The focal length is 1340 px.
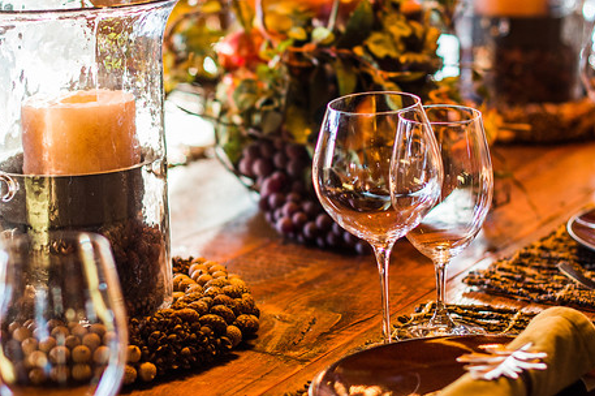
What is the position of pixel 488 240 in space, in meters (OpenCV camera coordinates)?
(0.21, 0.05, 1.51)

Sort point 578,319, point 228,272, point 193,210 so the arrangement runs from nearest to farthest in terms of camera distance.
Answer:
point 578,319 < point 228,272 < point 193,210

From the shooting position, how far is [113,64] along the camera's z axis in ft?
3.83

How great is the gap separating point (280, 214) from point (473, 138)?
1.28ft

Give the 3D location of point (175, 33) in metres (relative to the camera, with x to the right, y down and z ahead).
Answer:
(-0.15, -0.20, 1.65)

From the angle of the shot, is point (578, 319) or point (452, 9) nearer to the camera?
point (578, 319)

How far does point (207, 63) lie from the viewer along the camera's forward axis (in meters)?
1.82

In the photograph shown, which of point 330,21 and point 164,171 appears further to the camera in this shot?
point 330,21

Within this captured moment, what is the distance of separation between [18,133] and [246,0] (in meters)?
0.47

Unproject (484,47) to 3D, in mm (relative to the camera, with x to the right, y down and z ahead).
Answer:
(277, -223, 1999)

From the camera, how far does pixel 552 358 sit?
39.9 inches

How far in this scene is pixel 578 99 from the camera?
204 centimetres

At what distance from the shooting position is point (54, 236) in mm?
1123

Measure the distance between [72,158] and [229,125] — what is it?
1.42 feet

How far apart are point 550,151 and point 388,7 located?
46cm

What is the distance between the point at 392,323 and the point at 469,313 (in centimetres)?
7

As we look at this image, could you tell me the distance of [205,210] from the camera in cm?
163

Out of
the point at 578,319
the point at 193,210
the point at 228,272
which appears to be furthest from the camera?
the point at 193,210

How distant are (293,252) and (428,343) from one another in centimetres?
39

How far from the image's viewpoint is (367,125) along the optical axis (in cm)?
114

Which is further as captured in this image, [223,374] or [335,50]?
[335,50]

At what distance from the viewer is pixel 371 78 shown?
1.49 meters

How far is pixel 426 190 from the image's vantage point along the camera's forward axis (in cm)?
114
